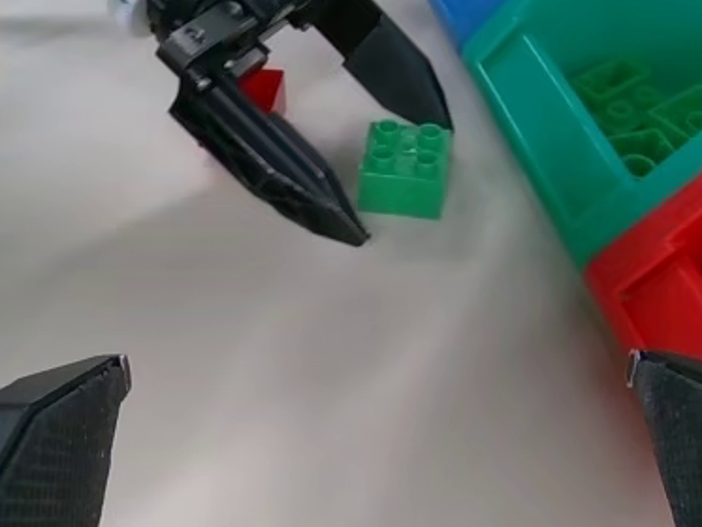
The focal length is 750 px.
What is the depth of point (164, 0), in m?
0.239
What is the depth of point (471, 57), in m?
0.293
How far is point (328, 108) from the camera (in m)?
0.317
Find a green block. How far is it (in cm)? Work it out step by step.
Pixel: (405, 168)
Edges: (400, 215), (410, 127)
Span in the image = √((410 - 400)² + (215 - 127)²) = 89 px
Physical span ≈ 3.4 cm
Distance from the camera = focal length · physical span / span in the image = 750 · 3.4 / 89 = 28.7 cm
